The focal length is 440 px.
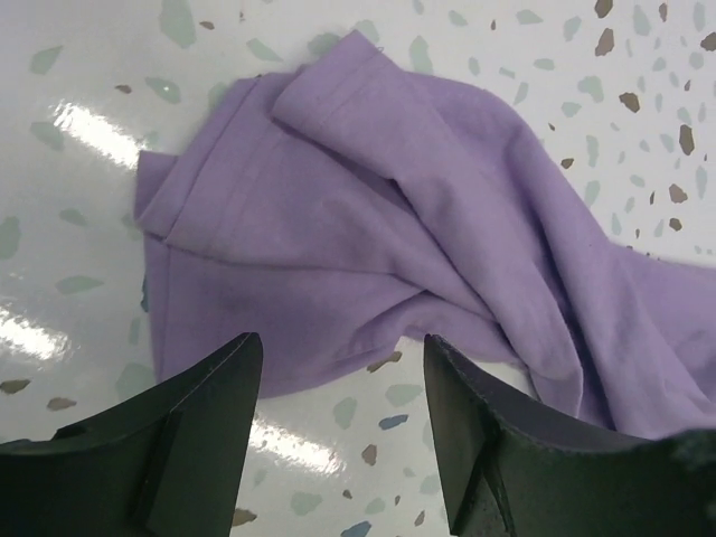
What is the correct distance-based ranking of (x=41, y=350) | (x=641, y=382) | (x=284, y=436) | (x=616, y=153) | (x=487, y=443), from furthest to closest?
1. (x=616, y=153)
2. (x=641, y=382)
3. (x=284, y=436)
4. (x=41, y=350)
5. (x=487, y=443)

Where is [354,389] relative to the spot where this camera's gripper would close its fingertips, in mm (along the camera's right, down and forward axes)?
(3, 33, 63)

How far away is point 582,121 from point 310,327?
0.662 feet

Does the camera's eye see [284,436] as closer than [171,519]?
No

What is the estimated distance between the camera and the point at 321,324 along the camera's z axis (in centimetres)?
19.5

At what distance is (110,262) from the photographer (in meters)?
0.166

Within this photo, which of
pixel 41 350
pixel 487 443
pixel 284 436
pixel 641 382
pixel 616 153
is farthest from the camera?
pixel 616 153

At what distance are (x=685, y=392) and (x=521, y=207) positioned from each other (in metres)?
0.146

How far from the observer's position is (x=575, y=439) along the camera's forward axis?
0.066m

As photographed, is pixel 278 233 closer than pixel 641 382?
Yes

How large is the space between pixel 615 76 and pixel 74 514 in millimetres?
323

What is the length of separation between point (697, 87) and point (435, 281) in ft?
0.839

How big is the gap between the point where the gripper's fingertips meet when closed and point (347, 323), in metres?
0.049

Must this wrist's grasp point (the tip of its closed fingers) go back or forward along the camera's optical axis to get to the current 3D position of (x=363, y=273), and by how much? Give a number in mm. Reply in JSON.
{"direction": "forward", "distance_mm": 50}

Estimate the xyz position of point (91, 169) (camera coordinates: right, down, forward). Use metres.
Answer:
(-0.102, -0.038, 0.161)

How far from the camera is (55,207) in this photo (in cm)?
15.8

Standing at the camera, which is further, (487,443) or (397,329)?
(397,329)

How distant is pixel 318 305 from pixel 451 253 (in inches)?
2.53

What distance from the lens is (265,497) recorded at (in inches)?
7.76

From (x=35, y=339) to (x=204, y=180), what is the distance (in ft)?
0.279

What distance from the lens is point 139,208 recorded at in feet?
0.553

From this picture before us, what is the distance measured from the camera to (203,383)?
0.322 feet

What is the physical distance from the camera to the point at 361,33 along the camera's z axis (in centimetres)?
19.9

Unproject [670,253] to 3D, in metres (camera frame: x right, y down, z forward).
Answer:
(0.212, -0.013, 0.300)

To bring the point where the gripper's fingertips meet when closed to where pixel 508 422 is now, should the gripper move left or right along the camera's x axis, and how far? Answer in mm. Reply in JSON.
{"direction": "right", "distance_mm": 33}

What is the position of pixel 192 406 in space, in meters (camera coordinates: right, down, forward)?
(-0.035, 0.027, 0.087)

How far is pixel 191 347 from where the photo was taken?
7.06 inches
